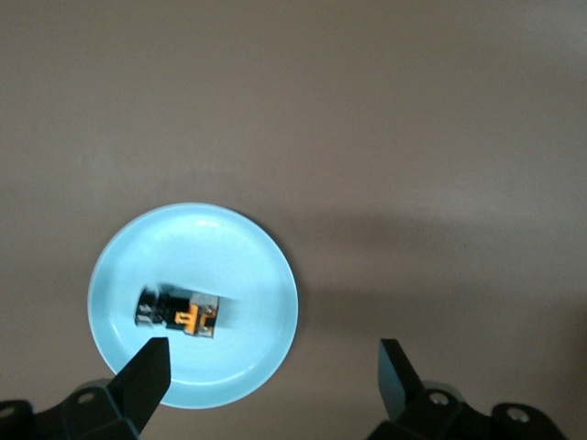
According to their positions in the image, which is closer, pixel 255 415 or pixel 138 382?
pixel 138 382

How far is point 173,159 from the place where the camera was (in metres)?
0.326

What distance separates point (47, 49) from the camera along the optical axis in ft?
1.041

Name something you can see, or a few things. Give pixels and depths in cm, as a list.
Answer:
- light blue plate (230, 266): 32.8 cm
- orange switch (180, 316): 29.8 cm

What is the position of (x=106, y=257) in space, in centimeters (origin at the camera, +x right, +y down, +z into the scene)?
(-16.9, 2.9, 31.5)

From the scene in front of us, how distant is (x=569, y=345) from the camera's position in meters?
0.349

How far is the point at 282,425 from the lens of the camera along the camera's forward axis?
34.4 centimetres

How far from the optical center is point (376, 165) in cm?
33.3

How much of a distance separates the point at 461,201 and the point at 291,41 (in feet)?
0.717

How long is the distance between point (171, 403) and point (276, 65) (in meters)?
0.322

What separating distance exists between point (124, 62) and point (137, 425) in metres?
0.311

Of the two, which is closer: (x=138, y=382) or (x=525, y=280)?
(x=138, y=382)

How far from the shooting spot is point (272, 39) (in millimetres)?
324

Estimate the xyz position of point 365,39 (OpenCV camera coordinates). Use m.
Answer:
(0.064, -0.170, 0.327)

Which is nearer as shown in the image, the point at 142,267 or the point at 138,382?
the point at 138,382

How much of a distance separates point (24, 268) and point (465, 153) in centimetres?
42.7

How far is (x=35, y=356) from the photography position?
332mm

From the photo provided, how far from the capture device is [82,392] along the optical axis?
10.5 cm
